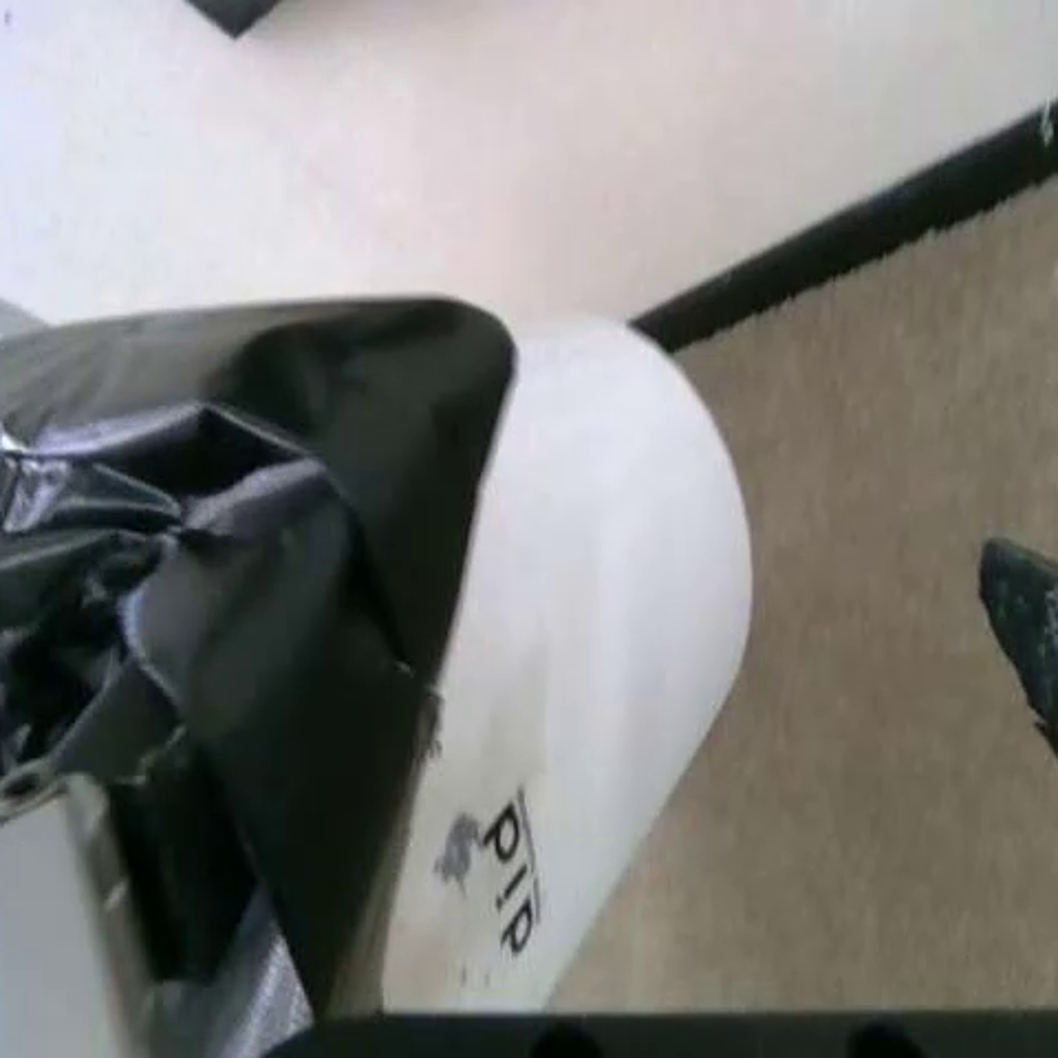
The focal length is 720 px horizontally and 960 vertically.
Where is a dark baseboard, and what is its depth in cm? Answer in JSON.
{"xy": [774, 274], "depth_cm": 61.0}
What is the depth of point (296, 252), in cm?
61.0
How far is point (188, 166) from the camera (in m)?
0.532
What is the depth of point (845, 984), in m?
0.484
